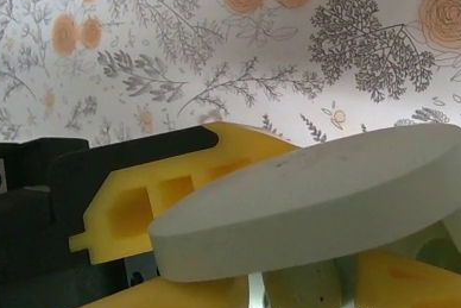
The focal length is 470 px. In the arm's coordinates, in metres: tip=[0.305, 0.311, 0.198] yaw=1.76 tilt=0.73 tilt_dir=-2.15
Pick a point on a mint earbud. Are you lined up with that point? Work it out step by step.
Mint earbud: pixel (304, 303)
Going straight down, the gripper lands at: (301, 271)
Gap right in the image ≈ 0.002 m
Gap up in the image ≈ -0.004 m
Image right, in the arm's axes = (cos(yaw), sin(yaw)) = (cos(1.76), sin(1.76)) = (-0.188, 0.982)
Image up, in the arm's axes = (-sin(yaw), cos(yaw)) = (-0.982, -0.188)
Move = gap right × image right + gap up × image up = 0.002 × (-0.188, 0.982) + (-0.004) × (-0.982, -0.188) = (0.004, 0.003) m
Target = tip + move = (0.305, 0.311) + (0.004, 0.003) = (0.309, 0.314) m
Distance to move = √(0.004² + 0.003²) = 0.005 m
Lined up (within 0.02 m)? 0.005 < 0.02, so yes
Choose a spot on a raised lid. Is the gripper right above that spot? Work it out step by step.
Raised lid: pixel (316, 196)
Going straight down, the gripper lands at: (301, 271)
Gap right in the image ≈ 0.015 m
Gap up in the image ≈ 0.020 m
Image right, in the arm's axes = (cos(yaw), sin(yaw)) = (cos(1.76), sin(1.76)) = (-0.188, 0.982)
Image up, in the arm's axes = (-sin(yaw), cos(yaw)) = (-0.982, -0.188)
Move = gap right × image right + gap up × image up = 0.015 × (-0.188, 0.982) + 0.020 × (-0.982, -0.188) = (-0.022, 0.011) m
Target = tip + move = (0.305, 0.311) + (-0.022, 0.011) = (0.283, 0.322) m
Distance to move = √((-0.022)² + 0.011²) = 0.025 m
Lined up (within 0.02 m)? 0.025 ≥ 0.02, so no
